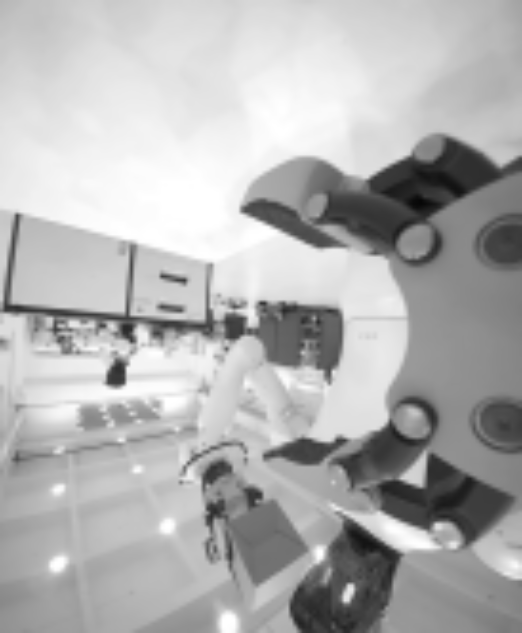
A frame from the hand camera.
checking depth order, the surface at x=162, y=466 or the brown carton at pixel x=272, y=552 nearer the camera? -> brown carton at pixel x=272, y=552
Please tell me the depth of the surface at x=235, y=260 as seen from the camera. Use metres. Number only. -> 2.64
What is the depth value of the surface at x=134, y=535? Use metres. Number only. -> 3.88
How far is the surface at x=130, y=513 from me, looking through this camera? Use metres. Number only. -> 4.24
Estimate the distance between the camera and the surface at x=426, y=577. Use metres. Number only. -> 3.13
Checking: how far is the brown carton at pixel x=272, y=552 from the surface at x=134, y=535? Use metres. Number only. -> 5.18
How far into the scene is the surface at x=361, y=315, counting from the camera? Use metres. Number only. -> 0.51
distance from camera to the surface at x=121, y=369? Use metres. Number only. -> 2.27
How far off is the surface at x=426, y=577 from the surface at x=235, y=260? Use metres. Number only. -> 5.02
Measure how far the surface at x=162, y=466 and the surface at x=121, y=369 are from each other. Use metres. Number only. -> 4.14
